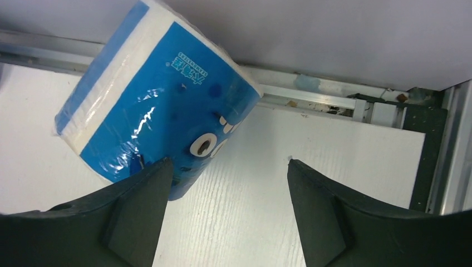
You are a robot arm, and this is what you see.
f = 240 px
From the wrist camera view, how far is the metal rail at (311, 97) from the fingertips? Approximately 14 cm.
